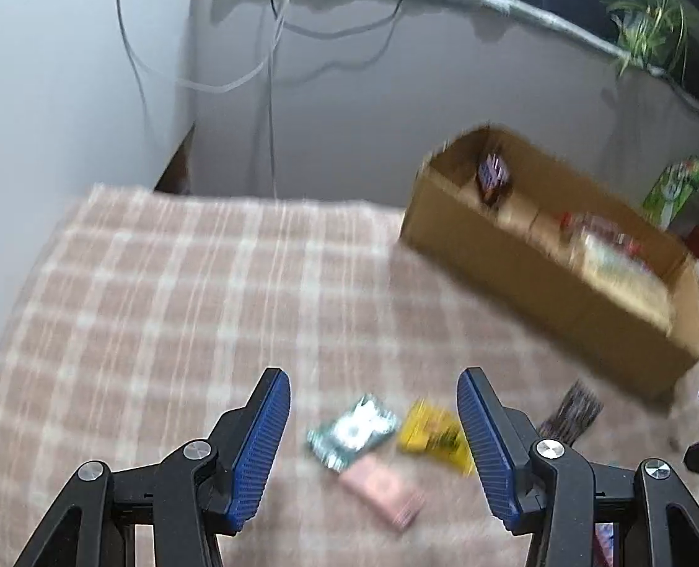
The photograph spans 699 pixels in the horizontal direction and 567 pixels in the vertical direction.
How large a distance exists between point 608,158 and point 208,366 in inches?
36.02

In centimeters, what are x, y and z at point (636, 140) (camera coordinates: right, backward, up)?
(67.0, -66.4, 33.8)

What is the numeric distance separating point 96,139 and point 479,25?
1.961 feet

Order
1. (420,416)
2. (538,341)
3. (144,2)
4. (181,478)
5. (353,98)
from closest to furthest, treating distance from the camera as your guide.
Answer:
1. (181,478)
2. (420,416)
3. (538,341)
4. (144,2)
5. (353,98)

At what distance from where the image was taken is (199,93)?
1.941 feet

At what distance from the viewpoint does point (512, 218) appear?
33.5 cm

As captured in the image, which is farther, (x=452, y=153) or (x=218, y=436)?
(x=452, y=153)

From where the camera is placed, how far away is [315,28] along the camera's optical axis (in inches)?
20.59

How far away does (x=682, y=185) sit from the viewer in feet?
2.18

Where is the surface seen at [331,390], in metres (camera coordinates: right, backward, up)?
(-0.010, -0.205, -0.059)

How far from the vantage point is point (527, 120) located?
0.65 meters

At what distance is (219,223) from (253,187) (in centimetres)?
50.9

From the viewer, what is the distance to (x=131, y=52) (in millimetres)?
322

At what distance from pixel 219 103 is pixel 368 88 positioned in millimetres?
272

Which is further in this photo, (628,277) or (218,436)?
(628,277)

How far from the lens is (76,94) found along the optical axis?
244 mm

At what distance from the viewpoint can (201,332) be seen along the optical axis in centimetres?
21.4

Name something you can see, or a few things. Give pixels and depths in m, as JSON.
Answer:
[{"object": "checked blanket", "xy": [164, 299], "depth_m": 0.224}, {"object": "pink packet", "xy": [385, 491], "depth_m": 0.168}, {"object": "teal packet", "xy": [350, 433], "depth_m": 0.186}, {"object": "yellow packet", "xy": [434, 433], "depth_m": 0.187}]
